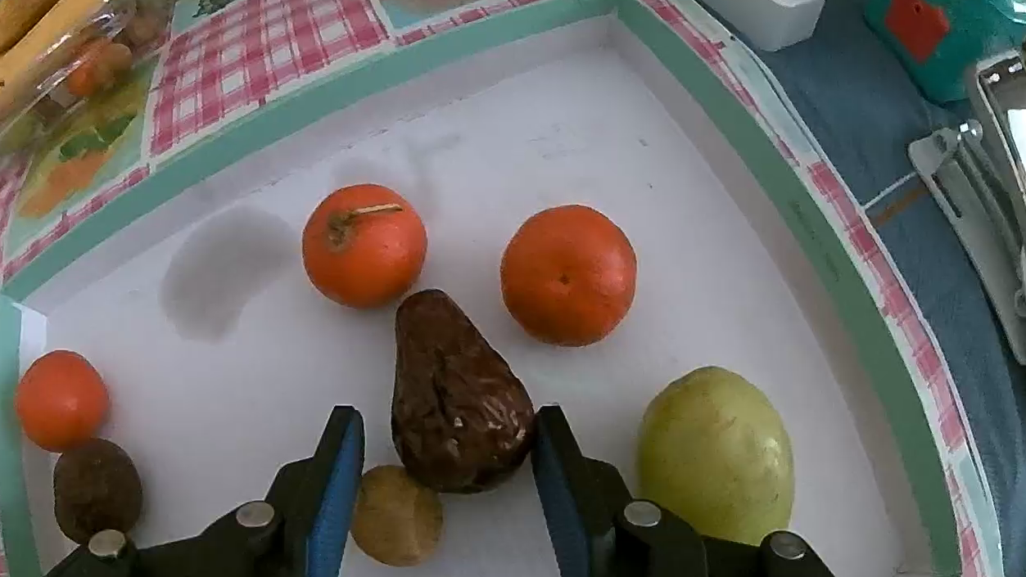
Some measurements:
To pick up the dark wrinkled avocado @ 461,414, how wide is it across? Use millimetres. 30mm
Tell me how far into the scene the small brown fruit @ 397,514 sits, measured from the camera. Use millimetres. 111mm
How far into the scene is the green fruit @ 711,444, counting from the camera? Use millimetres. 90mm
